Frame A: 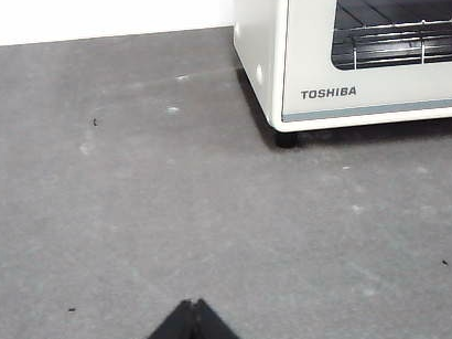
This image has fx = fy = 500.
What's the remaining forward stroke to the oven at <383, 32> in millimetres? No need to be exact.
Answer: 262 mm
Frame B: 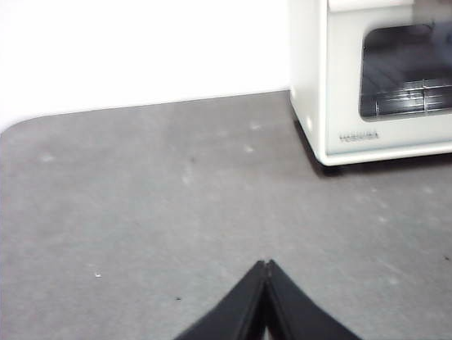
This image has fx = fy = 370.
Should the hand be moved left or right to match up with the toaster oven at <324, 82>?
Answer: right
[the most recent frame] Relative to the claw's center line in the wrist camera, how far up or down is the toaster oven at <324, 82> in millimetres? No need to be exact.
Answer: up: 50 mm
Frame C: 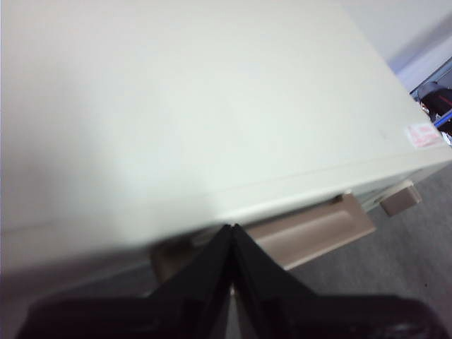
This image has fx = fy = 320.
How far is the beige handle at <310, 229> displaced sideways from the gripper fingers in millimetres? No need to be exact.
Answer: right: 43 mm
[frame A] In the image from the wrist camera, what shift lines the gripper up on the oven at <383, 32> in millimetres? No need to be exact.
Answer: right: 134 mm; up: 68 mm
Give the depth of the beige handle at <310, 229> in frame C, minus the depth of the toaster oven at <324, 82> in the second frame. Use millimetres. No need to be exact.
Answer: -185 mm
